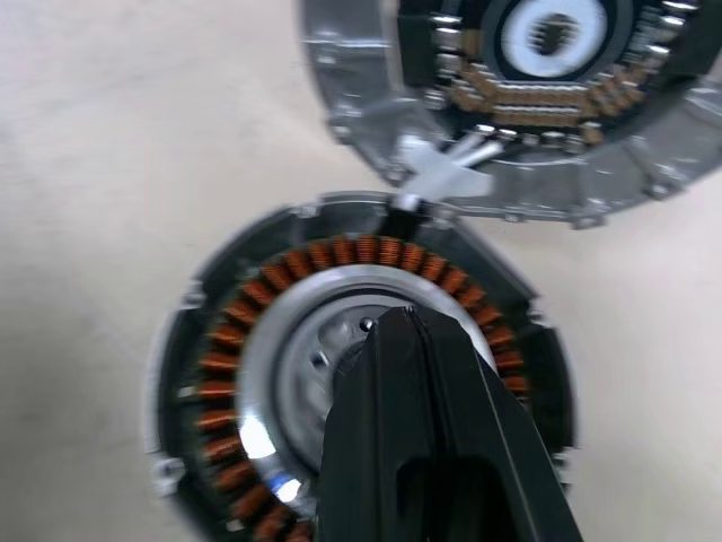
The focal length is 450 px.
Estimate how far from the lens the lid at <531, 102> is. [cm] 9.3
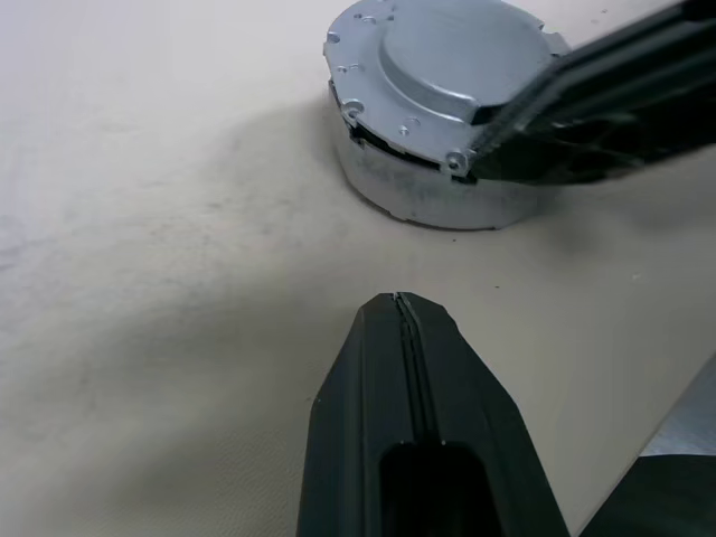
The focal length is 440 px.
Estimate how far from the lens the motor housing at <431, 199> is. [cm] 13.3
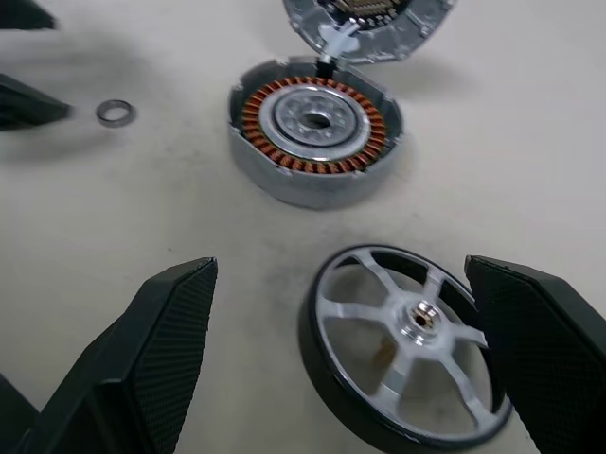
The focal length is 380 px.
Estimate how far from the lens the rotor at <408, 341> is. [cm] 13.4
